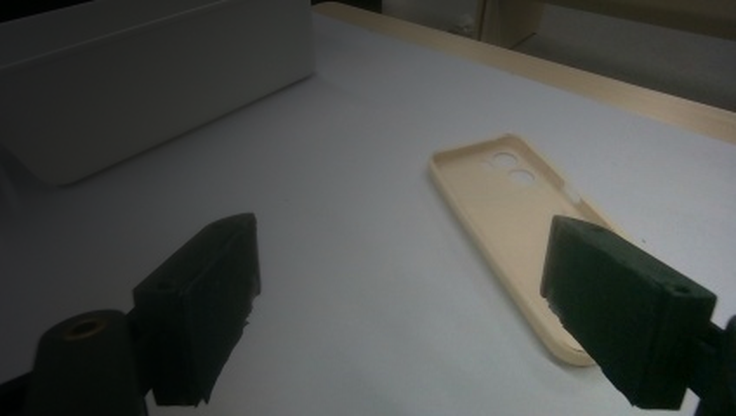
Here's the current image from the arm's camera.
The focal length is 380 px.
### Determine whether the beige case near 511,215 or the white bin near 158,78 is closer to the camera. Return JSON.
{"value": "beige case"}

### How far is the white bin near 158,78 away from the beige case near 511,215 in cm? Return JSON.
{"value_cm": 28.3}

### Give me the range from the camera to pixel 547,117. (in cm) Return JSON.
{"value_cm": 32.6}

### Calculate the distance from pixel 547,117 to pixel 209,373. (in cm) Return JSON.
{"value_cm": 33.6}

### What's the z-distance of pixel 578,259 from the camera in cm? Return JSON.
{"value_cm": 8.4}

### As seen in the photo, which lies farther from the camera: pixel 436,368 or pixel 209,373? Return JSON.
{"value": "pixel 436,368"}

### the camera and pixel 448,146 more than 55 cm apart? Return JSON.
{"value": false}

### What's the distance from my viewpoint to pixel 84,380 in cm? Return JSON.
{"value_cm": 4.9}

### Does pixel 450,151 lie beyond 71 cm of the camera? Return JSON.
{"value": false}

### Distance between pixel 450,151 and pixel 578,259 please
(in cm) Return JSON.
{"value_cm": 21.1}

